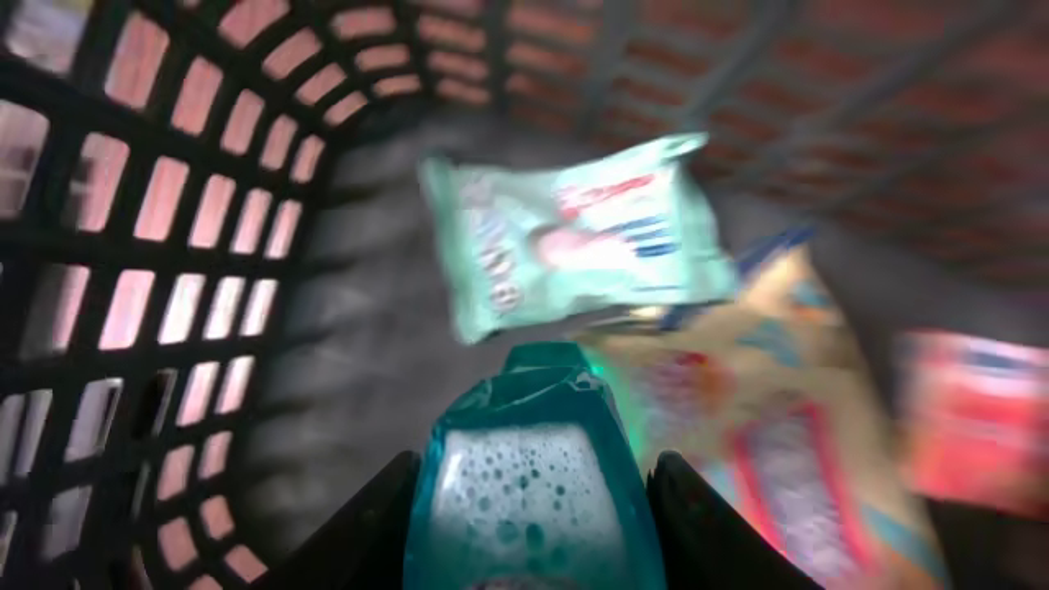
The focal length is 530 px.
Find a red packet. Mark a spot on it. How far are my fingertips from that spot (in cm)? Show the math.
Where the fingertips would meet: pixel (522, 483), depth ≈ 9.5 cm
Red packet: pixel (976, 418), depth ≈ 23.2 cm
Ahead = object depth - fingertip depth = 23.2 - 9.5 = 13.7 cm
Right of the fingertips ≈ 19.9 cm
Down from the fingertips ≈ 2.1 cm
Total distance = sqrt(ahead^2 + right^2 + down^2) = sqrt(13.7^2 + 19.9^2 + 2.1^2) = 24.3 cm
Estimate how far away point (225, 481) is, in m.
0.238
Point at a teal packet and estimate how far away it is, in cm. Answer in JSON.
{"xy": [528, 451], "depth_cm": 8.1}
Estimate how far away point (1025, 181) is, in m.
0.152
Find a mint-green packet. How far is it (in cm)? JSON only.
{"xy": [572, 228], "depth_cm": 21.9}
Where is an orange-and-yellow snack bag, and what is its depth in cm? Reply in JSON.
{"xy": [772, 428], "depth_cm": 22.4}
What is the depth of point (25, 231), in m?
0.125
